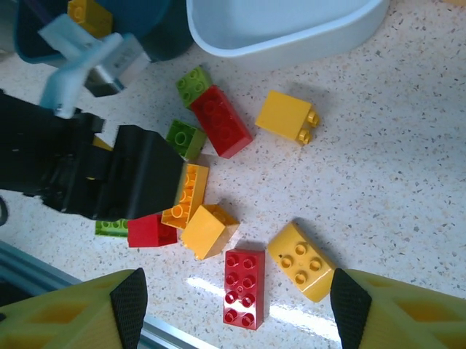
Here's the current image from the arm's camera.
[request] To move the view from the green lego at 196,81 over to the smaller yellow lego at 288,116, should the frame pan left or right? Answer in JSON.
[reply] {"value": "right"}
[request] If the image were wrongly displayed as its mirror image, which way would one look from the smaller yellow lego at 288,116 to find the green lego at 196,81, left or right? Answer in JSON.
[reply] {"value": "right"}
